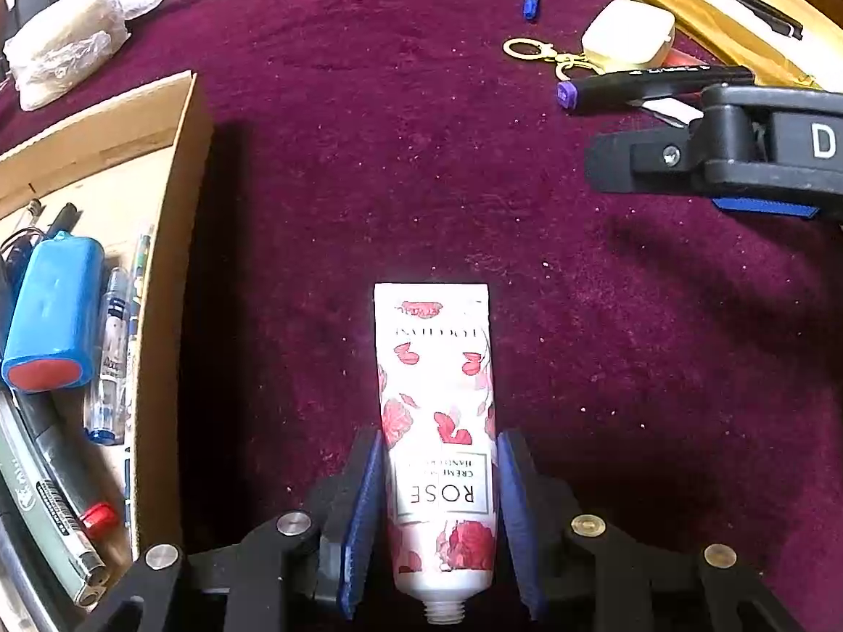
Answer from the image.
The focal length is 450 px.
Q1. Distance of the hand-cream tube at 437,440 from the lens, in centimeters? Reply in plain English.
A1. The camera is separated from the hand-cream tube at 437,440 by 11.2 centimeters.

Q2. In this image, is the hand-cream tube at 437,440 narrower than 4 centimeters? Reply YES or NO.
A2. YES.

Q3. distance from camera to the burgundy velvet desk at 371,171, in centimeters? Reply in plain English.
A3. The estimated depth of the burgundy velvet desk at 371,171 from the camera is 18.0 centimeters.

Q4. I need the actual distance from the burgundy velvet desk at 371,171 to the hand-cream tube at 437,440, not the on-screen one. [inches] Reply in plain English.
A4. Between the burgundy velvet desk at 371,171 and the hand-cream tube at 437,440, the distance is 4.7 inches.

